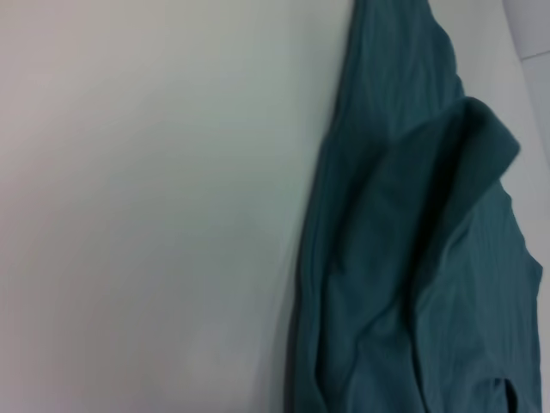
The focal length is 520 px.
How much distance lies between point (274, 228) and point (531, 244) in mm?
626

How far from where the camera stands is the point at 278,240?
8.38 inches

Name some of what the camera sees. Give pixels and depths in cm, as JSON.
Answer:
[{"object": "shirt", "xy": [412, 259], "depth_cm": 25.0}]

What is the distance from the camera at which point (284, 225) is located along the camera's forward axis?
0.218 meters

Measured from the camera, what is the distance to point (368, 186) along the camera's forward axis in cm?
25.1

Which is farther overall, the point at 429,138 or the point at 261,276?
the point at 429,138

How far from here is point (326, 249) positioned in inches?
9.25

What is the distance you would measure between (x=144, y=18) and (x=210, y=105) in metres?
0.036

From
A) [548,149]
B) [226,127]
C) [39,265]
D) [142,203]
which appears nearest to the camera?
[39,265]

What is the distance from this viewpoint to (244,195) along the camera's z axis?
19.7cm

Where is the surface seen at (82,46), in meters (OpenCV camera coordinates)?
(-0.051, -0.045, 0.145)

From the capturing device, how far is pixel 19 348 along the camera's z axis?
0.119 metres

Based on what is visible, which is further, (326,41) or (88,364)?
(326,41)

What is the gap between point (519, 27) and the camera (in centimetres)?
84.8

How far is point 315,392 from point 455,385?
0.659 feet

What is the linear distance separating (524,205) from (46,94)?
0.714 m

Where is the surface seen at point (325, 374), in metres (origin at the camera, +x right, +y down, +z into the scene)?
(0.023, 0.067, 0.214)

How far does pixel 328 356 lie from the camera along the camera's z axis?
8.52 inches
